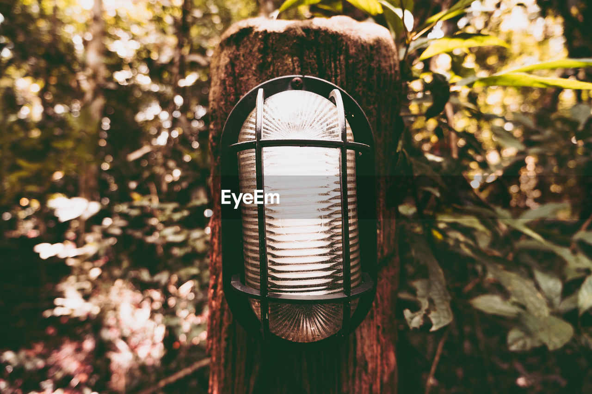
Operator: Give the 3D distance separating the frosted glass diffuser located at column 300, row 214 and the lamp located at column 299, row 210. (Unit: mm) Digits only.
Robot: 3
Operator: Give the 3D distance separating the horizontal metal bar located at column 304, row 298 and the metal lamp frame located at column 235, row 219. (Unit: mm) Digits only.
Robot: 101
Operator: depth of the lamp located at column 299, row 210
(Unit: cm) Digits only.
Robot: 24.7
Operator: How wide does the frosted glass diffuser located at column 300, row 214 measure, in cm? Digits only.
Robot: 9.8
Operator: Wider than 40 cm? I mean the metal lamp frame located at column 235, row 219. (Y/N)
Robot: N
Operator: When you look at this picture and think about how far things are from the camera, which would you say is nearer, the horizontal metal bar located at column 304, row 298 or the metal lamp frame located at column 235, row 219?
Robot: horizontal metal bar
